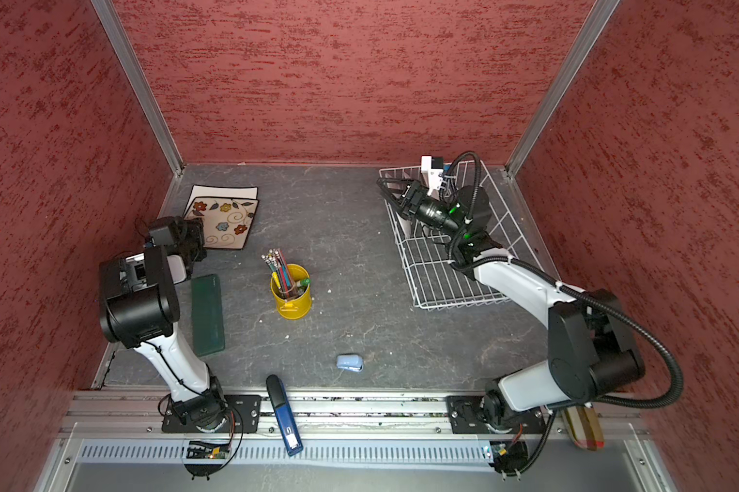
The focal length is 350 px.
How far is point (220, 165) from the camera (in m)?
1.26
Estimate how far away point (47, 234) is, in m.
0.70
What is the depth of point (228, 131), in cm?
116.9
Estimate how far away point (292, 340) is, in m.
0.86
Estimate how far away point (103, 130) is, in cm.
87.3
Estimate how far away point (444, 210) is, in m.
0.72
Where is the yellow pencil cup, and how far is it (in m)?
(296, 307), 0.827 m
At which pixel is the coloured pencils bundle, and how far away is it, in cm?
(287, 286), 84.2 cm
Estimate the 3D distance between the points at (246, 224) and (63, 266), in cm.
43.9
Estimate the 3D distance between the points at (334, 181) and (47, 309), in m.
0.83
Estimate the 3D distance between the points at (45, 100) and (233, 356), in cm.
67.3
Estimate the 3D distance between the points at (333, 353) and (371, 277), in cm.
22.9
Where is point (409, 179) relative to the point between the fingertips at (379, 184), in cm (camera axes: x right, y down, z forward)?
5.1, -0.8, -7.2
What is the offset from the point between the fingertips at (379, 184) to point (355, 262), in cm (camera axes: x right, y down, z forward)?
-4.0, 21.5, 21.8
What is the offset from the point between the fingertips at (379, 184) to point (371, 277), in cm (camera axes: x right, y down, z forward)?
0.3, 25.0, 19.0
